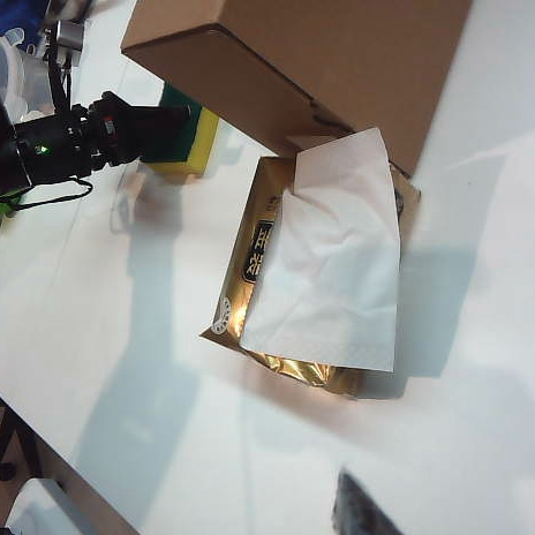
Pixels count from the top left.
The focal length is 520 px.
**Question:** Does the cardboard box located at x=301, y=58 lie on the left-hand or right-hand side of the gripper?
1: left 2: right
**Answer:** 2

**Question:** Tell the distance of the fingers tips to the sponge located at x=186, y=144.
1: 12.1 centimetres 2: 41.7 centimetres 3: 22.4 centimetres 4: 6.5 centimetres
**Answer:** 2

**Question:** From the wrist camera, does the tissue pack located at x=325, y=277 show up left or right of the gripper?
1: right 2: left
**Answer:** 1

